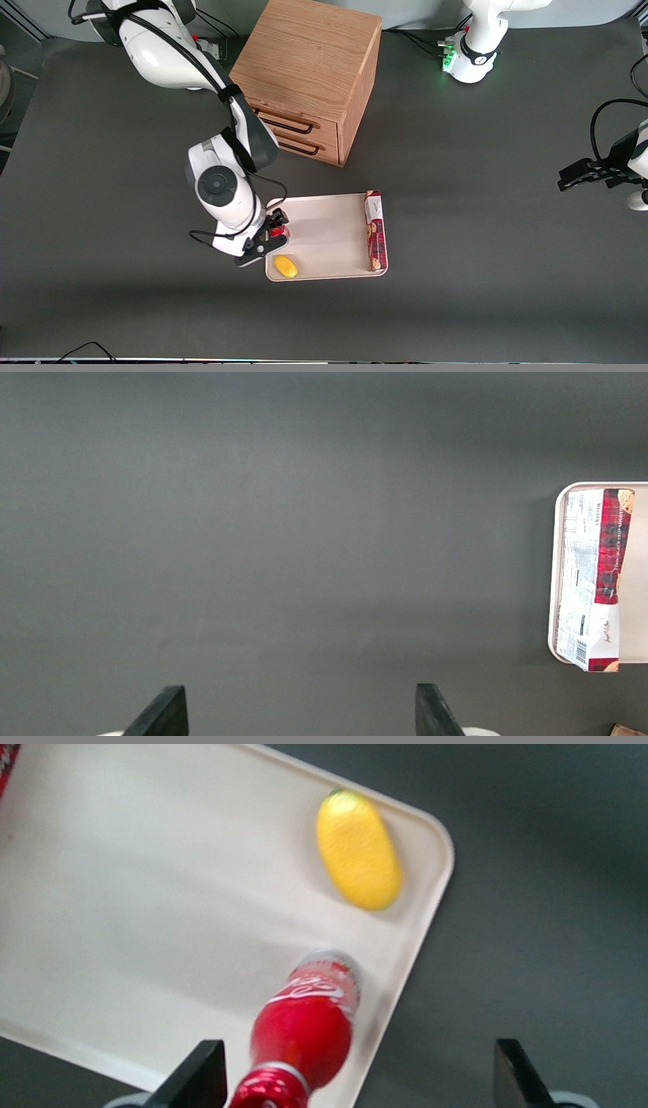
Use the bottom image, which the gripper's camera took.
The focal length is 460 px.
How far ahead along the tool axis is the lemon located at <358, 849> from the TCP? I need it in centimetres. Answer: 14.6 centimetres.
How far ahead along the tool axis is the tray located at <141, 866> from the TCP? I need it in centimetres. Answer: 18.9 centimetres.
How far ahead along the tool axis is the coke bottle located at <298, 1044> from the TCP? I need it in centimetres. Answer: 5.0 centimetres.
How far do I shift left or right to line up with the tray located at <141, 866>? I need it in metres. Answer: Left by 0.172 metres.
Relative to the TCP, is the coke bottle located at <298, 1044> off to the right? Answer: Nope.
